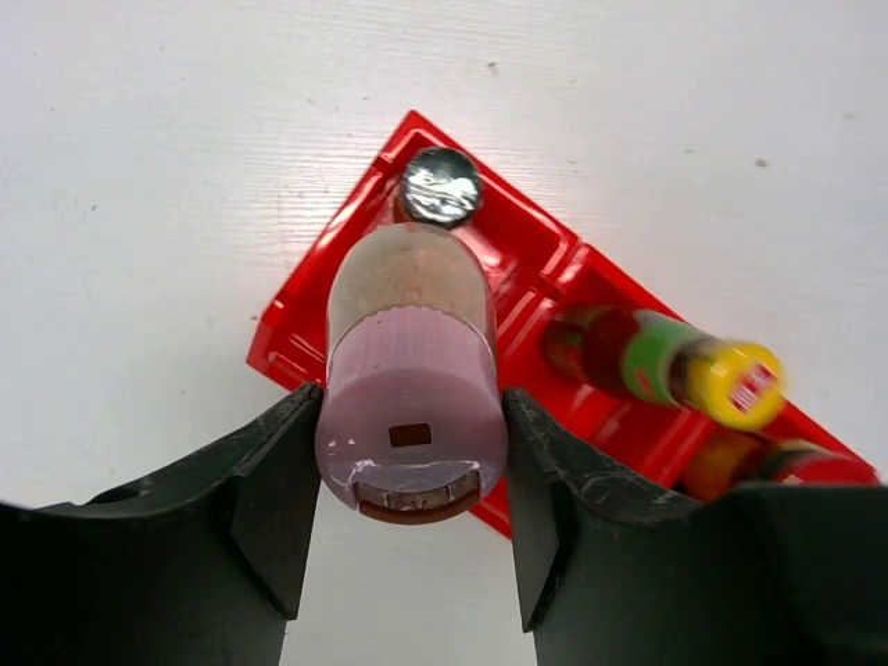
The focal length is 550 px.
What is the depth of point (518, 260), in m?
0.365
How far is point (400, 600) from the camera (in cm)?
40.2
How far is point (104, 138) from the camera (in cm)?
35.4
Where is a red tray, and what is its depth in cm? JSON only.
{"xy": [541, 269], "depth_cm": 30.8}
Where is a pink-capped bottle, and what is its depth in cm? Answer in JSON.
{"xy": [411, 443], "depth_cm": 12.5}
